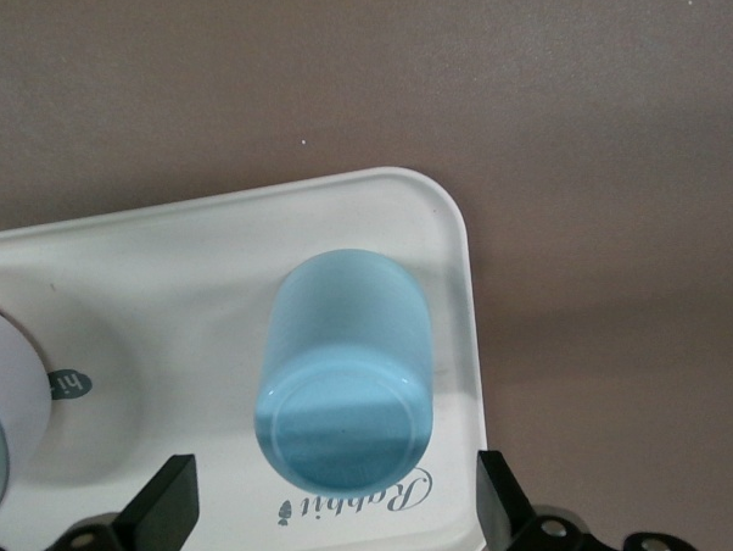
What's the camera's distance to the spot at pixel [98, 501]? 0.249 m
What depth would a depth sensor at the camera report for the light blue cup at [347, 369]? 0.136 m
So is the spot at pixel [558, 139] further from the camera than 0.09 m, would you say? yes
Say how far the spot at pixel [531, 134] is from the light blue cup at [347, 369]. 0.133 m
